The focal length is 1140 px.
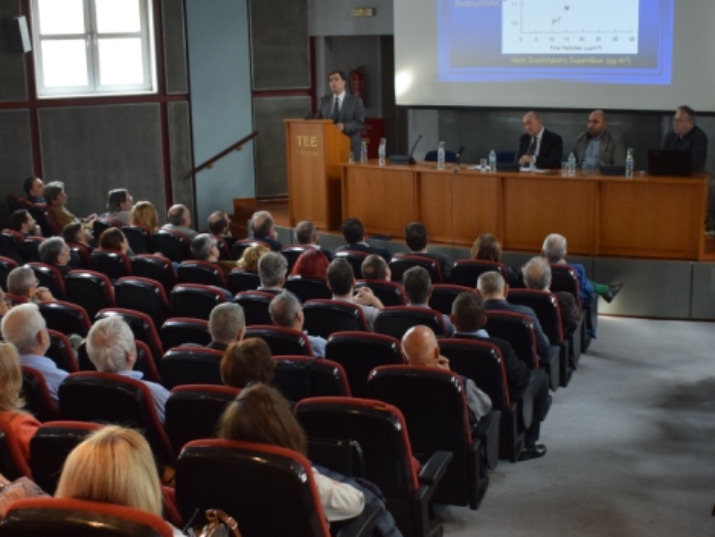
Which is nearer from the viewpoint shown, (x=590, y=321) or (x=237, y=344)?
(x=237, y=344)

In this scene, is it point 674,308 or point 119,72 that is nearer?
point 674,308

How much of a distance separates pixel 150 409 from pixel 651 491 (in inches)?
101

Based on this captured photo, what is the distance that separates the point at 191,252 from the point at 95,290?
5.46ft

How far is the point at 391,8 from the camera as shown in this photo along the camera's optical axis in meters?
14.0

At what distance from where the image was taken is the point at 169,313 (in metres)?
7.23

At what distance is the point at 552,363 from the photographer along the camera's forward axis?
6.53 m

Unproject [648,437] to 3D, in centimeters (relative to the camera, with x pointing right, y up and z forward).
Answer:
(167, -97, 643)

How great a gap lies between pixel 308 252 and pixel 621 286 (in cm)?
347

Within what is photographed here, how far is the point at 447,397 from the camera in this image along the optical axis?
467 cm

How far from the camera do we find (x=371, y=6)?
46.5 feet

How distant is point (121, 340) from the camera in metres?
4.83

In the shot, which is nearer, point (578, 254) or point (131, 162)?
point (578, 254)

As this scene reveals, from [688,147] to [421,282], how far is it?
559 cm

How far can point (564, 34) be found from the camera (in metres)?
11.9

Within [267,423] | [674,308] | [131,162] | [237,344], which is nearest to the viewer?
[267,423]

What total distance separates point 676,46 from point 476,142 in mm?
2979

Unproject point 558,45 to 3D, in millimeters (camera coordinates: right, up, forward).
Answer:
(2081, 2292, 11906)

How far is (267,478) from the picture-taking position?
3.35 metres

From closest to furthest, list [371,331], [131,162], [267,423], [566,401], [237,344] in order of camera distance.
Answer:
[267,423]
[237,344]
[371,331]
[566,401]
[131,162]

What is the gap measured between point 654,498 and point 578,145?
22.1ft

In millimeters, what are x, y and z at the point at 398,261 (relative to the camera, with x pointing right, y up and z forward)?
(295, 44, 8121)

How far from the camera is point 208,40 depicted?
14184 mm
